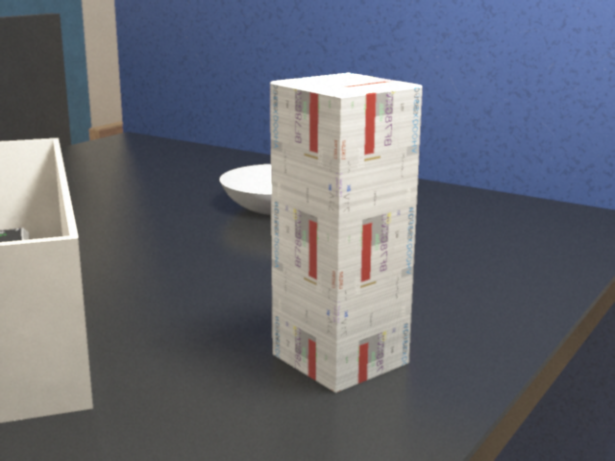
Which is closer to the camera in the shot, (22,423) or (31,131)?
(22,423)

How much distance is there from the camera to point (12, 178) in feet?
2.55

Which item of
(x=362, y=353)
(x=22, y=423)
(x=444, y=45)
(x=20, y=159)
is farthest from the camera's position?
(x=444, y=45)

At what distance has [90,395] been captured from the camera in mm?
549

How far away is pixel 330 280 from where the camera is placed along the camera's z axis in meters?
0.55

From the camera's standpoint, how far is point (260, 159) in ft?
3.97

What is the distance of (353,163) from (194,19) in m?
0.80

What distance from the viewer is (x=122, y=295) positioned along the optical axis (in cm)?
73.4

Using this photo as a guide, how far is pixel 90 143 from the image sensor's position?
51.49 inches

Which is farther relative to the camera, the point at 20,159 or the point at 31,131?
the point at 31,131

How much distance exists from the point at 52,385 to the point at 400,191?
26.2cm

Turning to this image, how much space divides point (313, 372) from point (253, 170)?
1.568 ft

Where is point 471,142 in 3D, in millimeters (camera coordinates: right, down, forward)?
(209, -112, 1062)

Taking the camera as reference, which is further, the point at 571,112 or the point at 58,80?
the point at 58,80

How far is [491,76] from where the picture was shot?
1024 mm

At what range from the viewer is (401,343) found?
0.60m

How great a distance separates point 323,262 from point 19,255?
0.630 feet

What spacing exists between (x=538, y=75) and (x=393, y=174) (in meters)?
0.51

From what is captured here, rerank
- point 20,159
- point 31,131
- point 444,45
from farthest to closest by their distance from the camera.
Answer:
point 31,131 → point 444,45 → point 20,159

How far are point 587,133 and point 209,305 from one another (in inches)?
20.62

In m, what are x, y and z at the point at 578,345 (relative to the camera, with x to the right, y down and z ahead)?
(0.226, 0.096, 0.696)

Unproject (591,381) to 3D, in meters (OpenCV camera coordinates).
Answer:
(0.362, 0.193, 1.059)

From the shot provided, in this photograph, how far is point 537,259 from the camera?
32.42 inches
